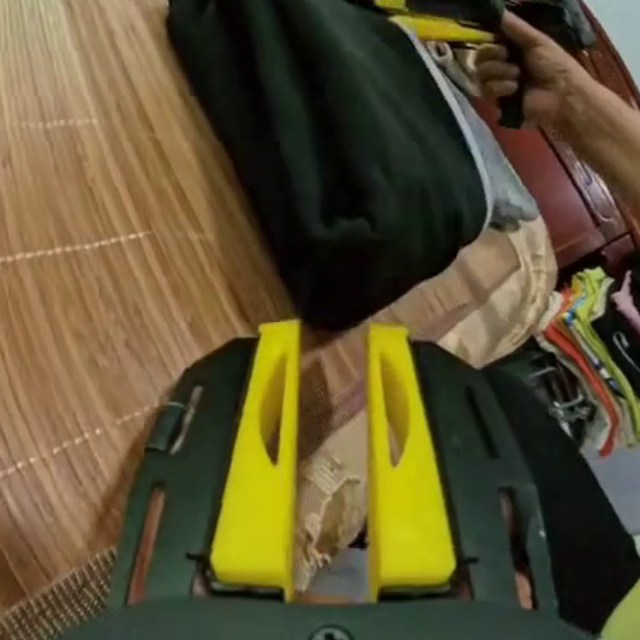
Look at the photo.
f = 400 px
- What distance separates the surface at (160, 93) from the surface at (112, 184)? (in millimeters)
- 107 millimeters.
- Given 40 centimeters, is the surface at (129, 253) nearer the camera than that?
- Yes.
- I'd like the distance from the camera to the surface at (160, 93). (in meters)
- 0.244 meters.
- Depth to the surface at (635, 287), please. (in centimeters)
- 90.0 centimeters.
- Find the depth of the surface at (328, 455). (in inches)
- 8.4 inches.
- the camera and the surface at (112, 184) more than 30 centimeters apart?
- No.
